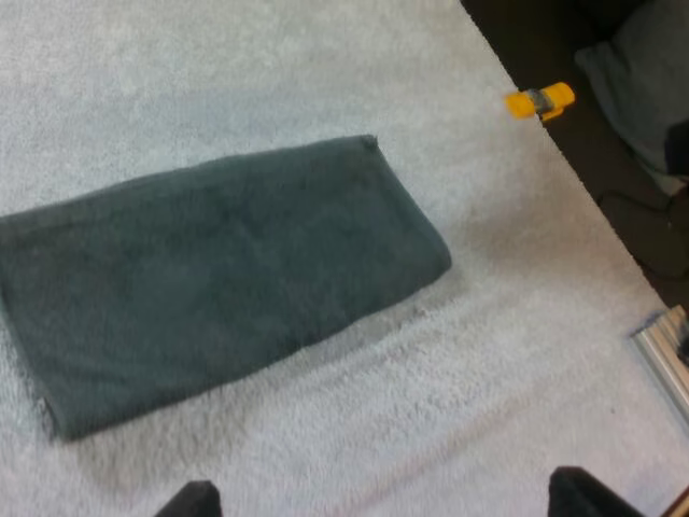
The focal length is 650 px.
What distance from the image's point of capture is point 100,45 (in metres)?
0.377

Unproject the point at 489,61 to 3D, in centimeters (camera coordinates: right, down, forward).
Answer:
(12.1, -19.2, 60.9)

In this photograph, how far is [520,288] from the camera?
0.493 metres

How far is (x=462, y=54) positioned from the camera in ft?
1.970

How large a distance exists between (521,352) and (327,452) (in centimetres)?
17.7

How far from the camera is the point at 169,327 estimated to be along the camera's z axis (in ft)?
1.085

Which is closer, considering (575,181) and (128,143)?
(128,143)

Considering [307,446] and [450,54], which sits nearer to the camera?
[307,446]

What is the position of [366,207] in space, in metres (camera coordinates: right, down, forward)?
(0.005, -0.042, 0.436)

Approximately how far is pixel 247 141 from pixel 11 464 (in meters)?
0.222

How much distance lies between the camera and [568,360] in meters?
0.487

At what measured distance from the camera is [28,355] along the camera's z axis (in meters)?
0.291

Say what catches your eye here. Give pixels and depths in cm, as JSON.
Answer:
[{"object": "towel", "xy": [216, 275], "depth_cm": 35.6}]

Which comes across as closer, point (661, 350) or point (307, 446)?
point (307, 446)

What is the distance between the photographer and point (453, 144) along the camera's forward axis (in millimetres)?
525

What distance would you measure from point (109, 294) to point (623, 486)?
0.363 metres

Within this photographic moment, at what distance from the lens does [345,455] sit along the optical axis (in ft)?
1.172

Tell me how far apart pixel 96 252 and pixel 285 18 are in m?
0.250
